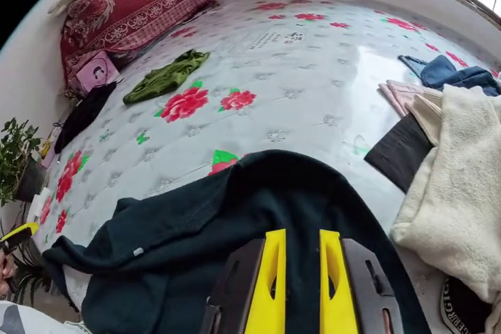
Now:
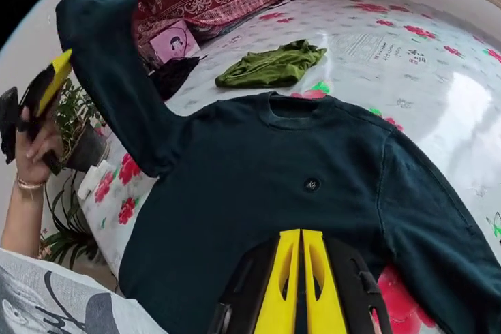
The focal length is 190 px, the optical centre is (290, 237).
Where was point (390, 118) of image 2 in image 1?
[247, 93]
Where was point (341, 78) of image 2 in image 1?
[215, 73]
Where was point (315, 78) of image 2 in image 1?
[194, 78]
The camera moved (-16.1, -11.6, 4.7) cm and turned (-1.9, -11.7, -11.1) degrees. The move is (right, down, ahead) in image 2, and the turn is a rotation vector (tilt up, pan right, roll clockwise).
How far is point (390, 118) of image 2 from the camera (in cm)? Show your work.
Match in image 1: (247, 93)
Lens distortion: too large to triangulate
Depth by eye ~ 31.4 cm
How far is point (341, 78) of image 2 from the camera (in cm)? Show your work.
Match in image 1: (215, 73)
Lens distortion: too large to triangulate
Depth by eye ~ 36.7 cm
